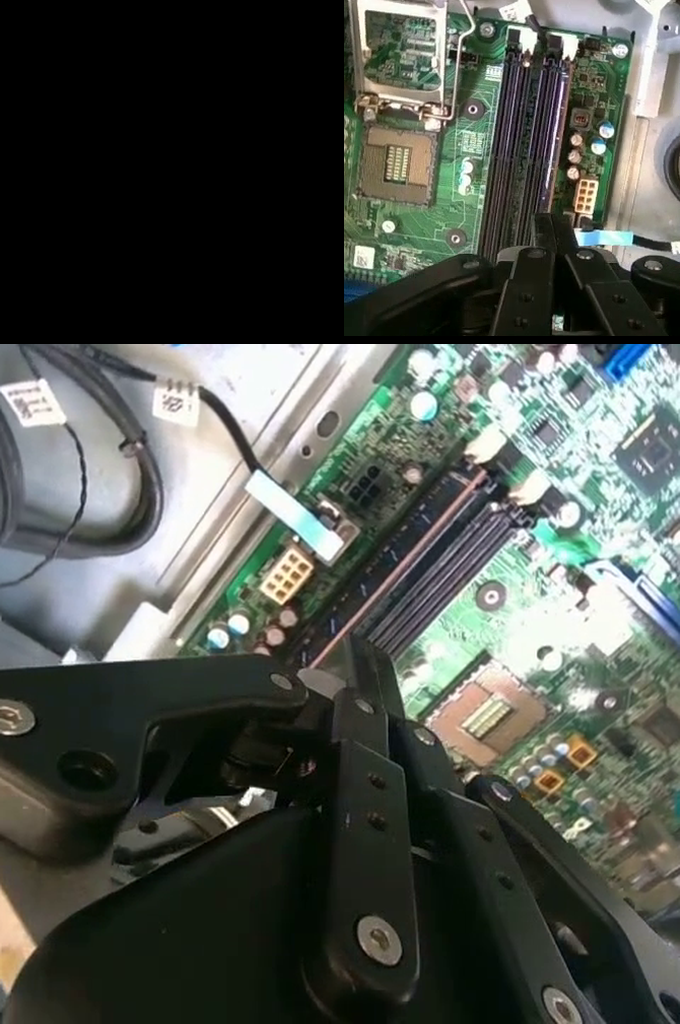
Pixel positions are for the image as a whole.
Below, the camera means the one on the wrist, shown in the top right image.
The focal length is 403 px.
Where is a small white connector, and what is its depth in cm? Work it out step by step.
Position in the image: (583, 197)
Endpoints: (581, 215), (588, 178)
Size in the image = √((588 − 581)² + (215 − 178)²) = 38 px
Actual size ≈ 2.1 cm
Distance = focal length × actual size ÷ size in the image = 403 × 2.1 ÷ 38 = 22.3 cm
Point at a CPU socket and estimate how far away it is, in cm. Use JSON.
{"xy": [396, 164], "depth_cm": 22.2}
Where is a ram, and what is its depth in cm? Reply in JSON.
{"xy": [550, 140], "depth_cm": 21.2}
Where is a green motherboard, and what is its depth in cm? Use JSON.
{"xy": [416, 208], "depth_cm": 22.6}
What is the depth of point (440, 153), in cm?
22.2
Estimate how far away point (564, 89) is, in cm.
19.3
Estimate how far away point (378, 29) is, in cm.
21.3
